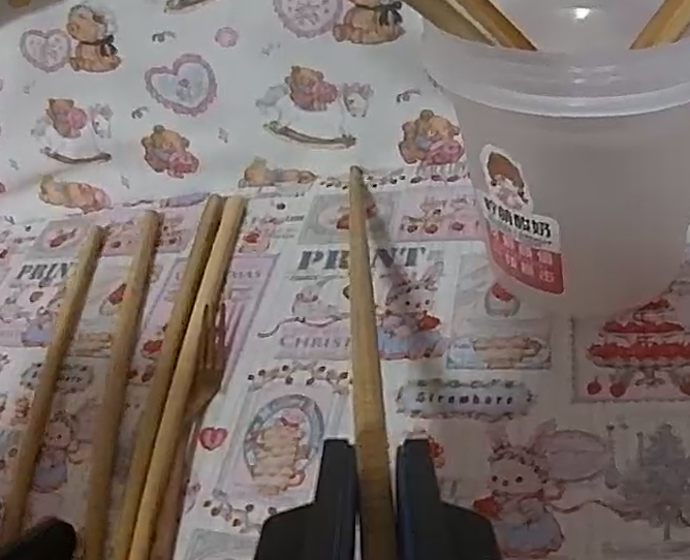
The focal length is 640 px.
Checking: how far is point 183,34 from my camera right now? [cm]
approximately 26.0 centimeters
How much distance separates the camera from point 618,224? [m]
approximately 0.176 meters
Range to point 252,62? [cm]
approximately 26.8 centimeters
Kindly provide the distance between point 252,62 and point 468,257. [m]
approximately 0.128 meters
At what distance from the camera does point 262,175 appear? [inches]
approximately 12.4 inches
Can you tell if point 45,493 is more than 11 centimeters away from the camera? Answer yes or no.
yes
